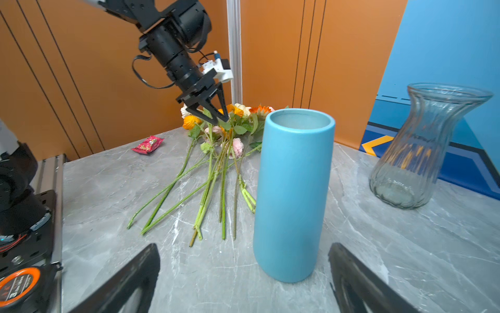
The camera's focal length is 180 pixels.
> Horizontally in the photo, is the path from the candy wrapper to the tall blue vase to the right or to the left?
Right
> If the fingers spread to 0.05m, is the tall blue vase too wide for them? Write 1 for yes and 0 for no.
1
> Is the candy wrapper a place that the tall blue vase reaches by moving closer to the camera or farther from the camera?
Farther
